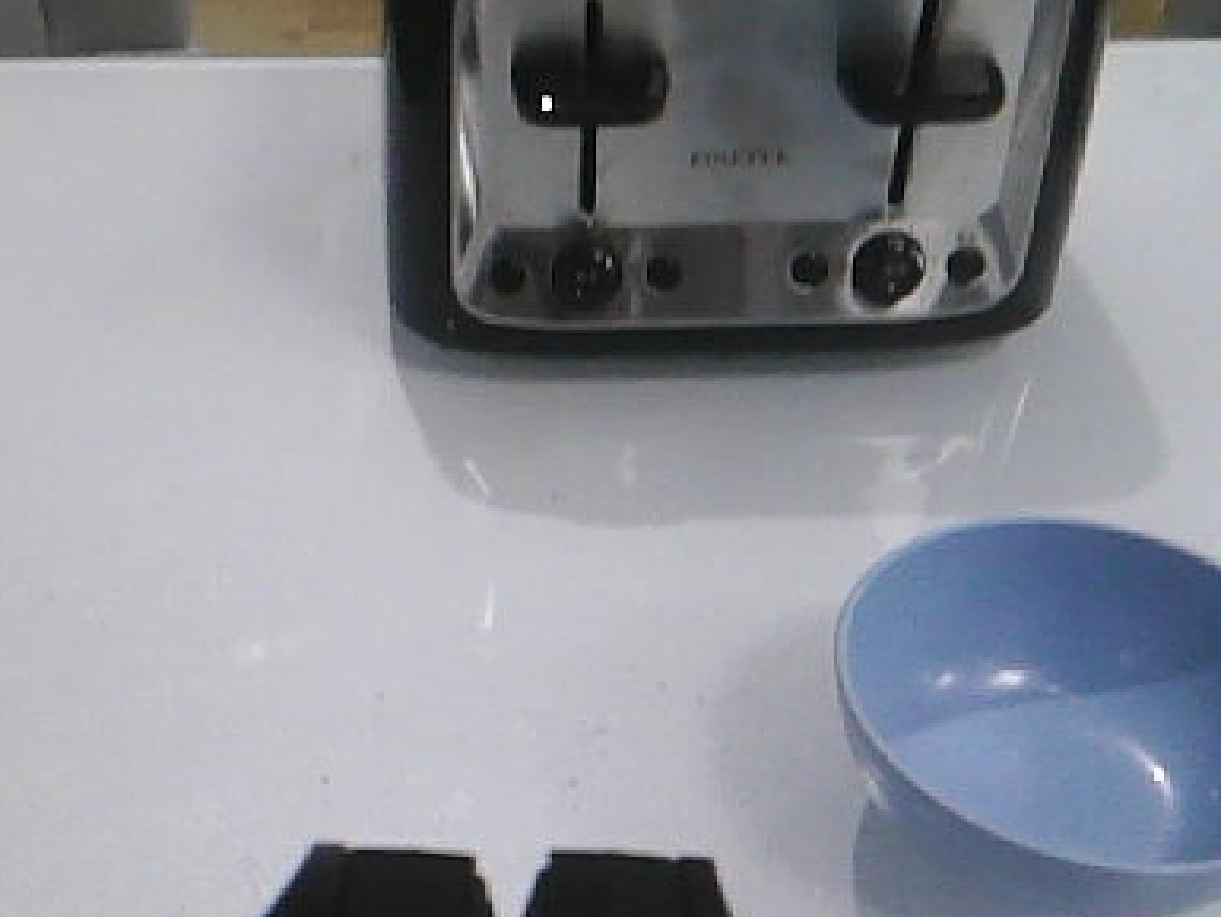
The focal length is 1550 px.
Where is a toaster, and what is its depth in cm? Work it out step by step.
Position in the image: (670, 128)
Opposite edges: (388, 134), (1083, 134)
Span in the image = 1083 - 388 = 695 px
Actual span ≈ 25.3 cm
Depth = focal length × actual span / span in the image = 1550 × 25.3 / 695 = 56.4 cm
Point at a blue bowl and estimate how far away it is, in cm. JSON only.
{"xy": [1092, 721], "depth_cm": 47.3}
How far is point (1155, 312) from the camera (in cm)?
65.5
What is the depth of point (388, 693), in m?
0.497
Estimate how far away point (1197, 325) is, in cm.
64.8
